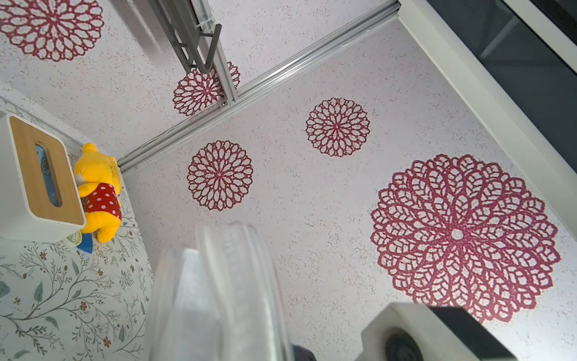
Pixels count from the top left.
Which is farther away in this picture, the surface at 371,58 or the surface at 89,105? surface at 371,58
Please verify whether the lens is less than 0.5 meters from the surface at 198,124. nope
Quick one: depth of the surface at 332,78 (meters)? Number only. 0.917
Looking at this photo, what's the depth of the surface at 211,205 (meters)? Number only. 0.841
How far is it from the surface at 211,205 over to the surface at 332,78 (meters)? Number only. 0.503
